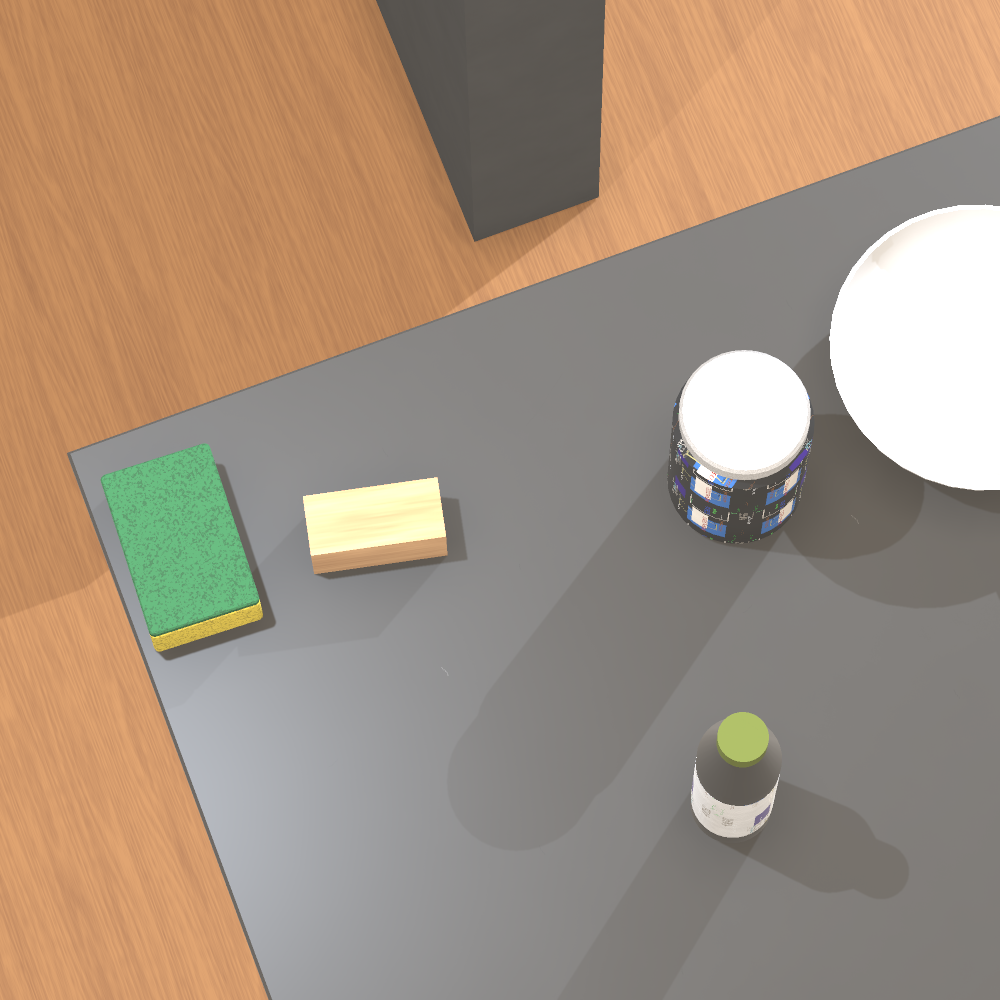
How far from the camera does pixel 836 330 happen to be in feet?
8.655

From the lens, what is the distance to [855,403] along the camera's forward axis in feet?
8.655

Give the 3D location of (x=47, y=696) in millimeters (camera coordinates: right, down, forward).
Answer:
(-375, 163, 3479)

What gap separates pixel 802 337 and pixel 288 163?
1.028 m

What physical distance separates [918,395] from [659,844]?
335 millimetres

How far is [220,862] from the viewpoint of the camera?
258.4cm

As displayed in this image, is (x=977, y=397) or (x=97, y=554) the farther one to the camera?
(x=97, y=554)

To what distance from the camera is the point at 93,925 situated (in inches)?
134.64

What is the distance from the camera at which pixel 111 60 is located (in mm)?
3654

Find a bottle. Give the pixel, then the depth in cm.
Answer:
(735, 778), 246.0 cm

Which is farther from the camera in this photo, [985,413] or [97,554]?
[97,554]

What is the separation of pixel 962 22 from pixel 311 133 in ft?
1.886

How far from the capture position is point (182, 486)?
261.5cm

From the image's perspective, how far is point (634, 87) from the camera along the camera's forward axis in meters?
3.641

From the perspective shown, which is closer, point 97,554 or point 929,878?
point 929,878

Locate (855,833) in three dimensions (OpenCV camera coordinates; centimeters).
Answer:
(21.9, 20.5, 258.5)

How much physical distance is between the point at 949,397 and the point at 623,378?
207 mm

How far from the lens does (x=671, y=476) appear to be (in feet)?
8.567

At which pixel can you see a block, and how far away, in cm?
(375, 525), 260.7 cm
